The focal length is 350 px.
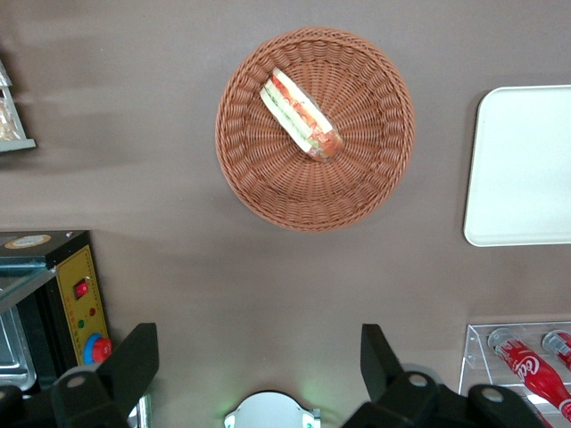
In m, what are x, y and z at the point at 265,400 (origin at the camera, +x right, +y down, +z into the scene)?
(-0.045, 0.363, 0.686)

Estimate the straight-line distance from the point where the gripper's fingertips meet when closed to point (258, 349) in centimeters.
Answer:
56.5

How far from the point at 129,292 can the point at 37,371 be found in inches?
6.96

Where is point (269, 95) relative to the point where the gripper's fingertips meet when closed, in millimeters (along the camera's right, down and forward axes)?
(-14, -231, 338)

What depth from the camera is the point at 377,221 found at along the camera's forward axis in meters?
0.608

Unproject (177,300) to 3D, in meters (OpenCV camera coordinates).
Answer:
(-0.210, 0.154, 0.654)

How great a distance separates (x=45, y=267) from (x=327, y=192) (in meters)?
0.440

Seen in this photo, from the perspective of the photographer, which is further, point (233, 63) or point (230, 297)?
point (230, 297)

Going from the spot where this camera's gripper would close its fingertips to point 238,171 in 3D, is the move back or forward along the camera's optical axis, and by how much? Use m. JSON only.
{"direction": "forward", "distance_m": 0.380}

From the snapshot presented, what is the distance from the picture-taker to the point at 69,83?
0.540 m

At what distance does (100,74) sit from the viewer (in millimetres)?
536

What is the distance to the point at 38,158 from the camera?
0.575 meters

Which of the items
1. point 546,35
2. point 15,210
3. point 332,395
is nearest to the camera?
point 546,35

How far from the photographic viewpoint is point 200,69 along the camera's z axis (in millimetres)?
534

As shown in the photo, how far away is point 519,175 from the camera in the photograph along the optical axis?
0.582 meters

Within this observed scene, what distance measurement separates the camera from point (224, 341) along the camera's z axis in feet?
2.232

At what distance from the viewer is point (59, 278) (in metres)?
0.522

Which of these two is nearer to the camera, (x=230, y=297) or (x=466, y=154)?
(x=466, y=154)

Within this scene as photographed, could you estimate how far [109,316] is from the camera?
0.663m

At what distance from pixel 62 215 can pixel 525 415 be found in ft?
2.267

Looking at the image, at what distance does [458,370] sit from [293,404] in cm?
34.1

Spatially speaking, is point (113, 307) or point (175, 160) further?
point (113, 307)

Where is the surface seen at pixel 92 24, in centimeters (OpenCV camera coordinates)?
(-29.3, -29.1, 51.6)

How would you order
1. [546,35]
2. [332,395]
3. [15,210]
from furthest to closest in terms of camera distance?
1. [332,395]
2. [15,210]
3. [546,35]

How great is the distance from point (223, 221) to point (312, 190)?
166 millimetres

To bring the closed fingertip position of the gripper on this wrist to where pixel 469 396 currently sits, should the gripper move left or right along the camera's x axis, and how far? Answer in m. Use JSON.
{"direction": "right", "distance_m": 0.064}

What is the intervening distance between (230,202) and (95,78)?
285 millimetres
